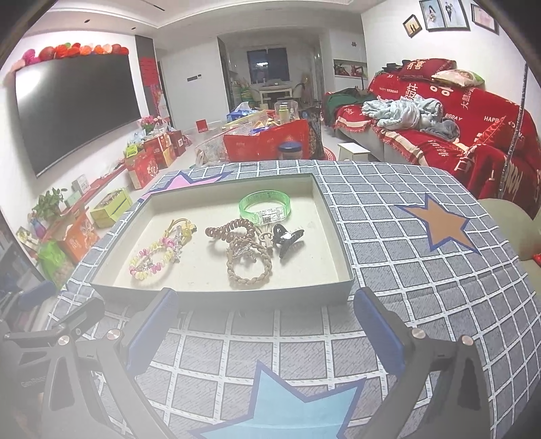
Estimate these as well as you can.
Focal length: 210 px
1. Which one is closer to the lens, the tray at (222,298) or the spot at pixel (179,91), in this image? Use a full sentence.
Weighing the tray at (222,298) against the spot at pixel (179,91) for camera distance, the nearer is the tray at (222,298).
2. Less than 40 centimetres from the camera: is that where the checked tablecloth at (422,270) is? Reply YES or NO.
YES
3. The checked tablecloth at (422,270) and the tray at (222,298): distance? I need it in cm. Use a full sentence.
The actual distance between the checked tablecloth at (422,270) and the tray at (222,298) is close to 21 centimetres.
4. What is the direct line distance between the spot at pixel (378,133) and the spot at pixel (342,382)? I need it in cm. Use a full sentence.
The spot at pixel (378,133) and the spot at pixel (342,382) sit about 160 centimetres from each other.
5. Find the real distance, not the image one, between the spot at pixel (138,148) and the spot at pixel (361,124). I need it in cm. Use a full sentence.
The vector from the spot at pixel (138,148) to the spot at pixel (361,124) has a length of 251 centimetres.
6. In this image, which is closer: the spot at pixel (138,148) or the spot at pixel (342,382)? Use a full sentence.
In this photo, of the spot at pixel (138,148) and the spot at pixel (342,382), the one closer to the camera is the spot at pixel (342,382).
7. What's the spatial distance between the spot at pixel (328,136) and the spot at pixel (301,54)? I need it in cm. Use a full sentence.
The segment joining the spot at pixel (328,136) and the spot at pixel (301,54) has a length of 363 centimetres.
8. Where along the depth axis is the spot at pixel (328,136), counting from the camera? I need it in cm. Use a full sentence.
The spot at pixel (328,136) is at a depth of 252 centimetres.
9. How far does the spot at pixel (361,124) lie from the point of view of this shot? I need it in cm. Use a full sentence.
The distance from the camera to the spot at pixel (361,124) is 149 centimetres.
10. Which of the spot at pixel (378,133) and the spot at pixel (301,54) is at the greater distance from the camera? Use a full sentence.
Of the spot at pixel (378,133) and the spot at pixel (301,54), the more distant from the viewpoint is the spot at pixel (301,54).
